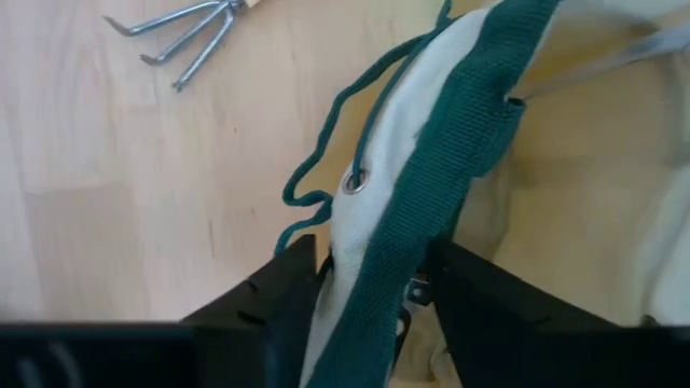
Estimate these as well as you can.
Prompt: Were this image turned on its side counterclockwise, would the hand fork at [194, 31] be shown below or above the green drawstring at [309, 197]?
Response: below

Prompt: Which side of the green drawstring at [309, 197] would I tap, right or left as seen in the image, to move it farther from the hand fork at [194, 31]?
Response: left

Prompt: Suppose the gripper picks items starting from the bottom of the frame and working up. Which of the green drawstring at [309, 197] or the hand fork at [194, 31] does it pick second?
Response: the hand fork

